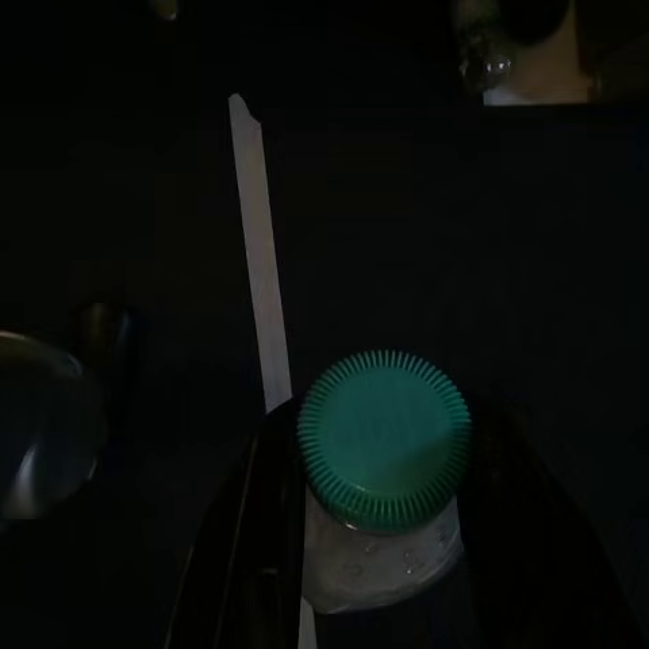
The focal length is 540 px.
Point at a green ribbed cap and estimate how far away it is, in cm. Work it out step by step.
Position in the image: (386, 422)
Opposite edges: (377, 530), (389, 352)
Size in the image = √((389 − 377)² + (530 − 352)²) = 178 px
Actual size ≈ 2.8 cm
Depth = focal length × actual size / size in the image = 540 × 2.8 / 178 = 8.5 cm
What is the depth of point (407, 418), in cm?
8.3
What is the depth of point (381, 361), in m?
0.090
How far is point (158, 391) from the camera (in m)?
0.581
